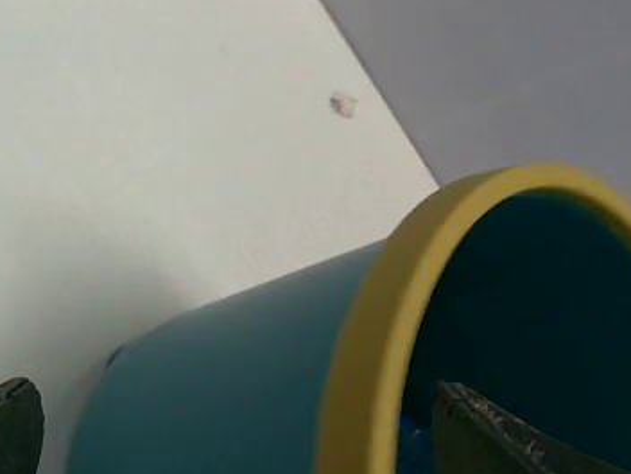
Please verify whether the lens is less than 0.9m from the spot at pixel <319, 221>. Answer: Yep
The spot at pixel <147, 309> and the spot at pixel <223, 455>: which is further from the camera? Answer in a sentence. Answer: The spot at pixel <147, 309> is further.
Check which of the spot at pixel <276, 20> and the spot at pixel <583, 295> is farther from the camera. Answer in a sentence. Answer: The spot at pixel <276, 20> is the farther one.
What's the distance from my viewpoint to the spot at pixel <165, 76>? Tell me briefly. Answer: 0.500m.
